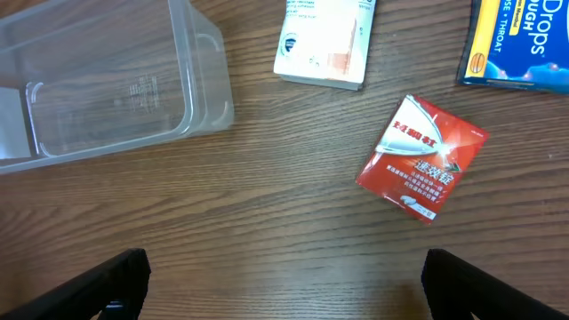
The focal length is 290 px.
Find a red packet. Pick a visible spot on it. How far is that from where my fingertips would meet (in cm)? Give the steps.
Where the fingertips would meet: at (281, 264), depth ≈ 9.5 cm
Red packet: at (422, 159), depth ≈ 23.7 cm
Forward = object depth - fingertip depth = 23.7 - 9.5 = 14.2 cm
Right of the fingertips ≈ 11.6 cm
Down from the fingertips ≈ -3.4 cm
Straight-line distance = √(forward² + right² + down²) = √(14.2² + 11.6² + (-3.4)²) = 18.6 cm
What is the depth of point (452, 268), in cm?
7.8
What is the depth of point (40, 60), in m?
0.336
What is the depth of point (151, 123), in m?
0.339
